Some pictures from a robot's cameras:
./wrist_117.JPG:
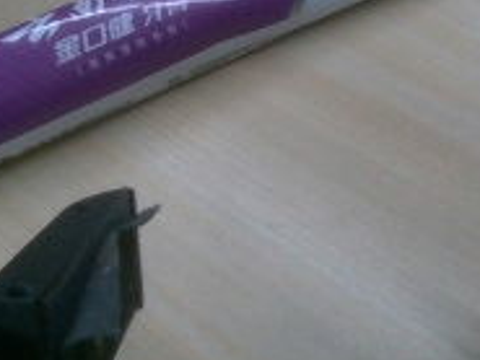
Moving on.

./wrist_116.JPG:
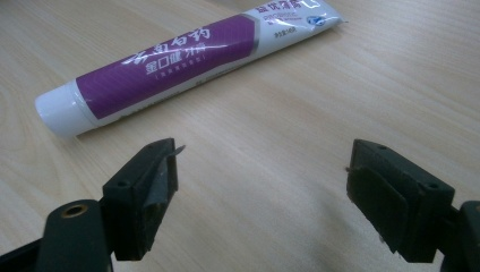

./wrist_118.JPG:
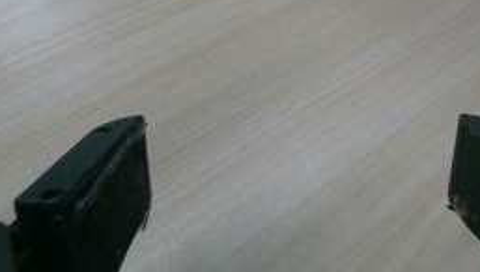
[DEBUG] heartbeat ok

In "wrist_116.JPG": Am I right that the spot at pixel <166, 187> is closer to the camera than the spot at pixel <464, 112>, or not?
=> Yes
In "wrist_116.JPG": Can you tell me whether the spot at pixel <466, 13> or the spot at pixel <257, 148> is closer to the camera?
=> The spot at pixel <257, 148>
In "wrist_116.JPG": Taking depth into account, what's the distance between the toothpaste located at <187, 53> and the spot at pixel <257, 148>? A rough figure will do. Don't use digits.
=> Seven centimetres
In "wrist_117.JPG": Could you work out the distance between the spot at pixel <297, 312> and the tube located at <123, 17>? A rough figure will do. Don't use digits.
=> Nine centimetres
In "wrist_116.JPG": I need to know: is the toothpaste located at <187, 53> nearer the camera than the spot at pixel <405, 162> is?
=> No
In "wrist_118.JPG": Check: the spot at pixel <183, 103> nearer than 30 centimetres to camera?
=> Yes
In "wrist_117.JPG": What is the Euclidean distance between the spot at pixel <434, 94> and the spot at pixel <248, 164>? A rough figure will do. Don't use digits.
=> Six centimetres
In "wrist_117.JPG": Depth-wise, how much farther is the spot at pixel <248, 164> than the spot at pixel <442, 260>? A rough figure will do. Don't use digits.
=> Two centimetres
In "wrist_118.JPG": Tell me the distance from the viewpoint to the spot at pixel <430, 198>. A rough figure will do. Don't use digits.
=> Fourteen centimetres
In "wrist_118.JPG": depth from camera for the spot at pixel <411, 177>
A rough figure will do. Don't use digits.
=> Fourteen centimetres
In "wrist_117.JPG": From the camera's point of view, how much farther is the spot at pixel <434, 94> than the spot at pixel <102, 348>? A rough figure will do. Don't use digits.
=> Seven centimetres
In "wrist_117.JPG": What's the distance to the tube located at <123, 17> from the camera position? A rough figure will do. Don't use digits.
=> Fifteen centimetres
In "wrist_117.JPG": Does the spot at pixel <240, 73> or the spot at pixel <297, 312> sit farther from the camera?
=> The spot at pixel <240, 73>
